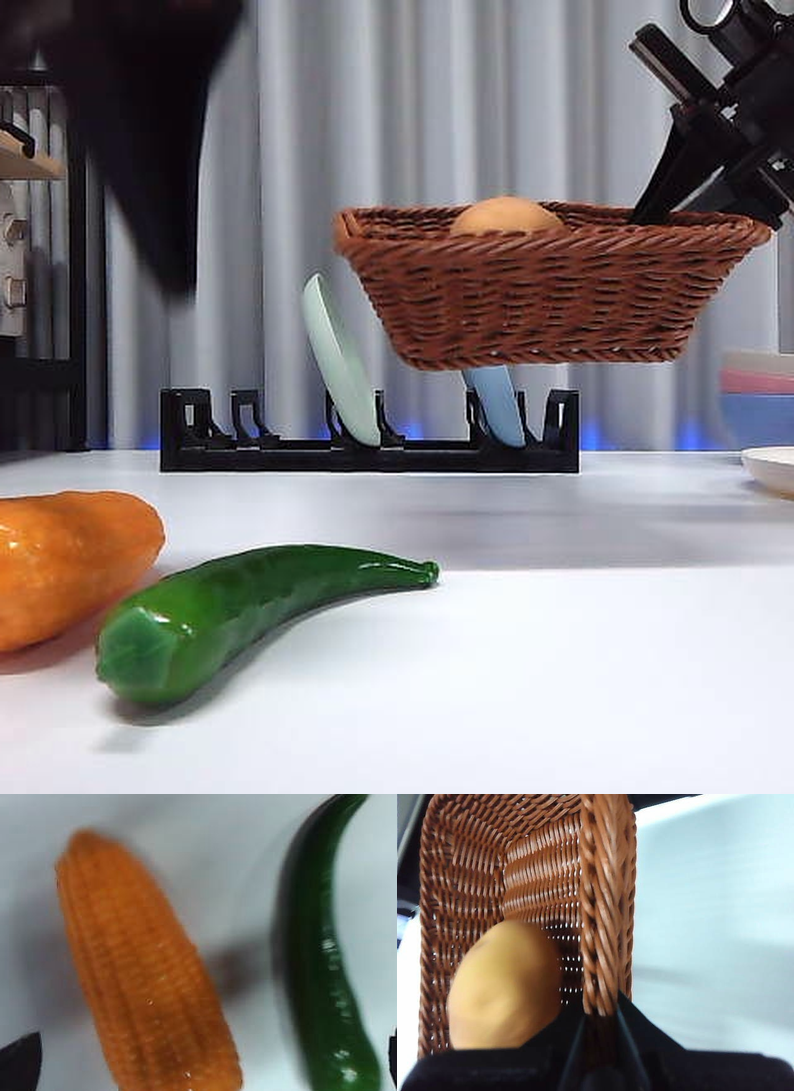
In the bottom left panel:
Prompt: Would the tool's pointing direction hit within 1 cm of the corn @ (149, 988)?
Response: No.

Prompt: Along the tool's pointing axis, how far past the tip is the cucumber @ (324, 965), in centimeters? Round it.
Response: Still 9 cm.

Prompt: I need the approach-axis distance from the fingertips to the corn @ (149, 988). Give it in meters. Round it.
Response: The corn @ (149, 988): 0.06 m.

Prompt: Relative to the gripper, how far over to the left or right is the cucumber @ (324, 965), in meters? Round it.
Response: Just about 0.05 m to the right.

